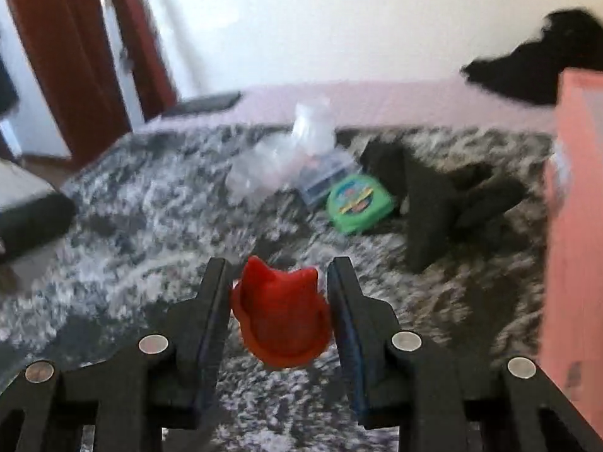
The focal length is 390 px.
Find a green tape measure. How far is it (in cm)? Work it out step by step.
Location: (359, 203)
Opposite edges: (330, 221), (382, 186)
Span in the image = √((382 - 330)² + (221 - 186)²) = 63 px
True span ≈ 6.0 cm
Distance from the camera = focal length · true span / span in the image = 390 · 6.0 / 63 = 37.1 cm
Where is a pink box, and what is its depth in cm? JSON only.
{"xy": [598, 249], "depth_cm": 15.2}
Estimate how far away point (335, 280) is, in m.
0.091
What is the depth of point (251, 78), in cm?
90.9
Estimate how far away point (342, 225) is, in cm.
36.2
